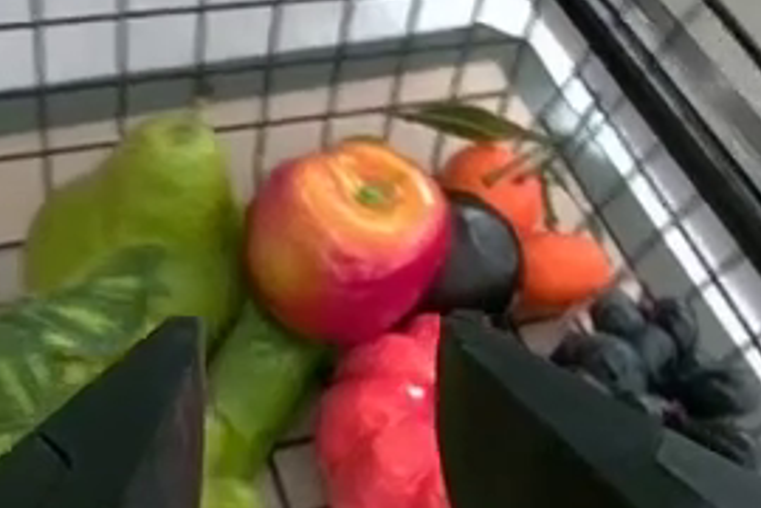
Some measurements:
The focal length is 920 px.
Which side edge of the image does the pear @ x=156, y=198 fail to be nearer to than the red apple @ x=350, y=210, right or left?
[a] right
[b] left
a
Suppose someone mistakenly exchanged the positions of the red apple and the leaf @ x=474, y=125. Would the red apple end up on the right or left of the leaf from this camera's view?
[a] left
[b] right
b
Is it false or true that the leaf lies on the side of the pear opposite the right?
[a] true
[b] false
b
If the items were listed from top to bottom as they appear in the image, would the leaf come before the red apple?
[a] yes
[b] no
a
